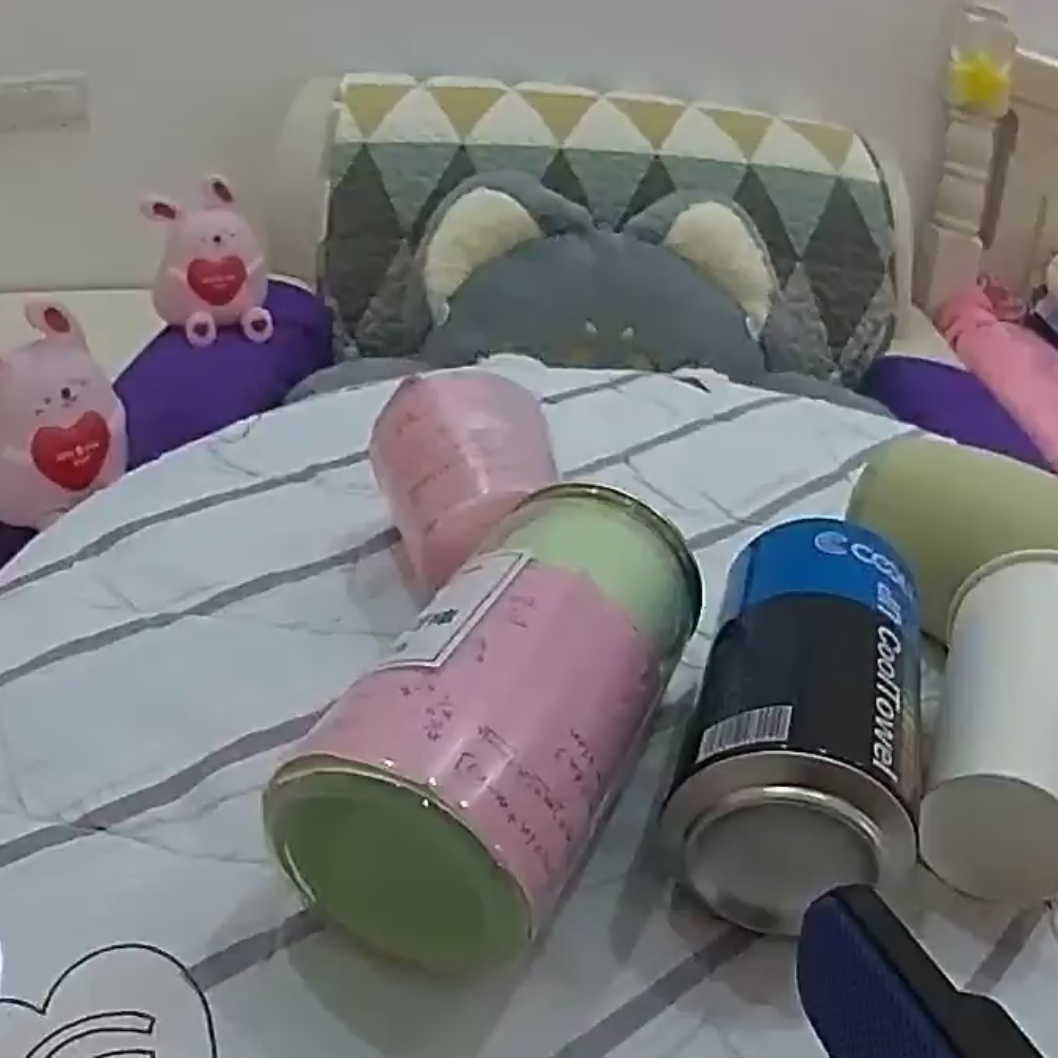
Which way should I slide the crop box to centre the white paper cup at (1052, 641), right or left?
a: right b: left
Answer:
a: right
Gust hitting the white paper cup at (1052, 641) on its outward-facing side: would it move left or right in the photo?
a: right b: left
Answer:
b: left
